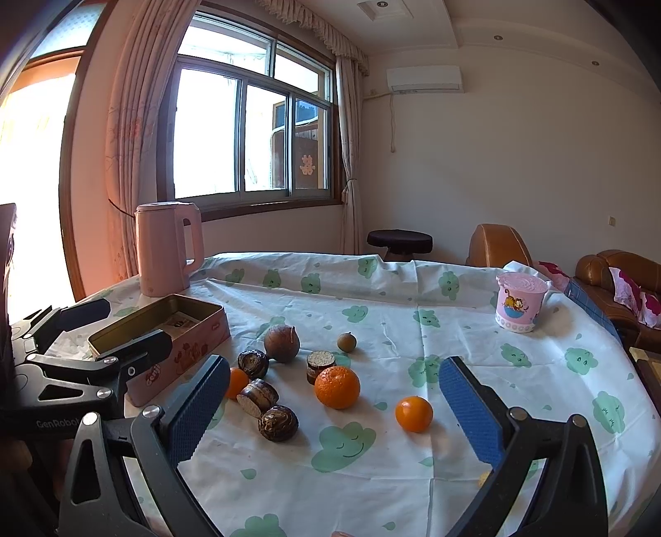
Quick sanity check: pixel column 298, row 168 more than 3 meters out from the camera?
no

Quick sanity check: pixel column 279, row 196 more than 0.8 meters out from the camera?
yes

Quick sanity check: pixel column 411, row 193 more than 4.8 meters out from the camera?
no

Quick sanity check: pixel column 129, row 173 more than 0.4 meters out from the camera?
yes

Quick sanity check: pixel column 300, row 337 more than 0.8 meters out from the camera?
no

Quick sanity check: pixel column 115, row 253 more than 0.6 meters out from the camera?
yes

